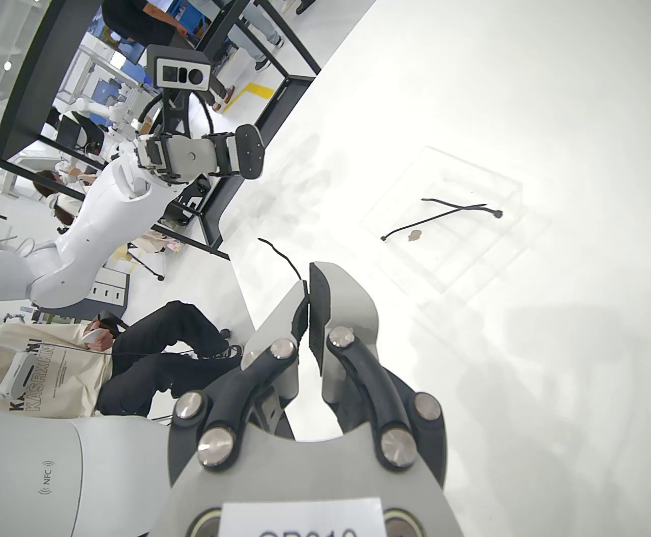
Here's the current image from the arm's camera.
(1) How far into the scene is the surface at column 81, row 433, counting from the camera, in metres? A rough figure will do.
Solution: around 0.29 metres
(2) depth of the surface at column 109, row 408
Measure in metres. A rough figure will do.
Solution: around 0.68 metres
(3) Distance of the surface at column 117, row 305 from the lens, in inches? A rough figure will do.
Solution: around 84 inches
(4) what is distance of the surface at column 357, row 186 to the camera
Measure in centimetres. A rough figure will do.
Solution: around 32 centimetres
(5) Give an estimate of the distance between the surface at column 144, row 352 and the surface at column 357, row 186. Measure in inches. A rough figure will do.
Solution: around 37 inches
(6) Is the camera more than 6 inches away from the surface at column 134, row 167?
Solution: yes
